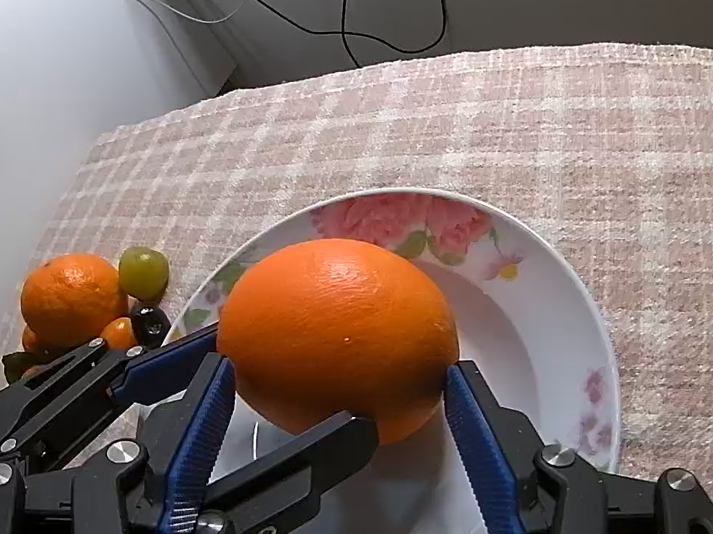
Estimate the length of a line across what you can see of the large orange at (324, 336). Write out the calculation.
True size ≈ 6.8 cm
Edges: (217, 322), (459, 354)
Size in the image = sqrt((459 - 217)^2 + (354 - 322)^2) = 244 px
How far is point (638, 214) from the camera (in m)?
0.152
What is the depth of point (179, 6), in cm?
59.4
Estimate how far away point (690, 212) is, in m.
0.140
